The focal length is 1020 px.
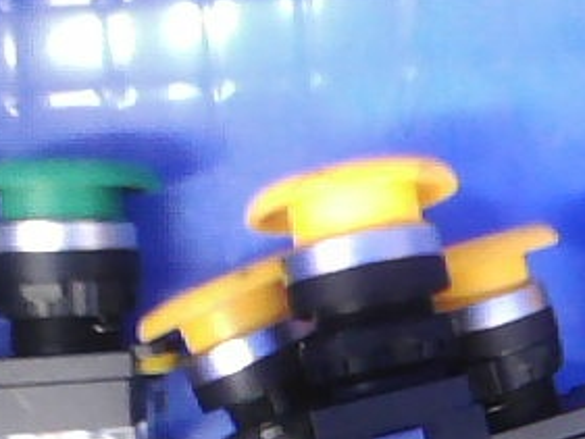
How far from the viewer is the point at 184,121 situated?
0.772 ft

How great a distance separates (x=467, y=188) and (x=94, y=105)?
0.278 ft

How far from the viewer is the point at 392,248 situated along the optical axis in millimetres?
170

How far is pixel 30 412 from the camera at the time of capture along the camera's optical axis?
20.0 cm

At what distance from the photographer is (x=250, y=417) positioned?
0.651 ft

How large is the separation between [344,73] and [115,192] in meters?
0.06

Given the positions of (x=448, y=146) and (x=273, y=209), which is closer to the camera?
(x=273, y=209)

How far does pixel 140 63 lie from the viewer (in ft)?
0.78

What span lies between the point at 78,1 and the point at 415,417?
132mm

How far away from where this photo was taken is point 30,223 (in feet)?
0.67

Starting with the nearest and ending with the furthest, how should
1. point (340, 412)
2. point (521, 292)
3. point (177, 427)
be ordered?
1. point (340, 412)
2. point (521, 292)
3. point (177, 427)

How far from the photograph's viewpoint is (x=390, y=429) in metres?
0.16

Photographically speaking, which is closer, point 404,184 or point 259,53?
point 404,184

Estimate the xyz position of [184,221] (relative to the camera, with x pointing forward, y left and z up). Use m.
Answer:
(0.232, 0.024, -0.001)

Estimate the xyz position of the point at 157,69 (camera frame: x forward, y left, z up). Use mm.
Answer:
(238, 30, 33)

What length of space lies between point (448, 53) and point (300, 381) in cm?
8.3

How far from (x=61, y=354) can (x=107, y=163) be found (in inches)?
1.48

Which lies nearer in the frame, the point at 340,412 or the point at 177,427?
the point at 340,412

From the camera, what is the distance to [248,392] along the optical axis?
19.7cm

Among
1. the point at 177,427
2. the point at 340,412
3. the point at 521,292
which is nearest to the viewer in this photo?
the point at 340,412

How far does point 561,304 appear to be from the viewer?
0.22 meters

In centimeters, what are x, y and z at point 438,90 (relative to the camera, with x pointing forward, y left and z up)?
(22.9, -3.3, 2.9)

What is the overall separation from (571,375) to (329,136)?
7.6 centimetres
